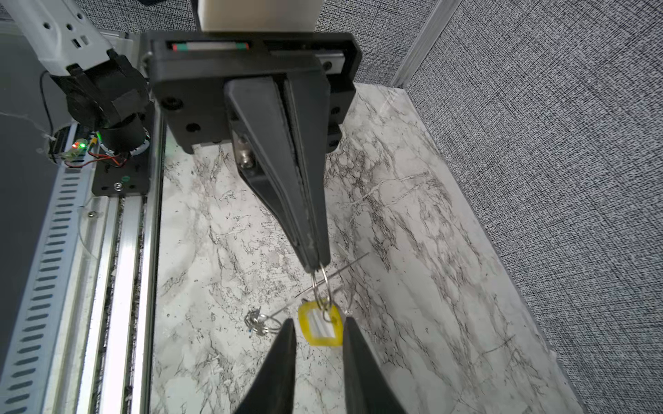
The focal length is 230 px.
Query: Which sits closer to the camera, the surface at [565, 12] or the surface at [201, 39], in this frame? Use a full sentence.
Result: Of the surface at [565, 12] and the surface at [201, 39], nearest the camera position is the surface at [201, 39].
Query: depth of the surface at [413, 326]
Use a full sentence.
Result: In this image, the depth of the surface at [413, 326] is roughly 16.4 inches.
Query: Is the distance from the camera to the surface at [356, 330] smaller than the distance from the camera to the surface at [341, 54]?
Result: yes
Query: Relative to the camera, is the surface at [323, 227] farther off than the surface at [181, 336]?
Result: no
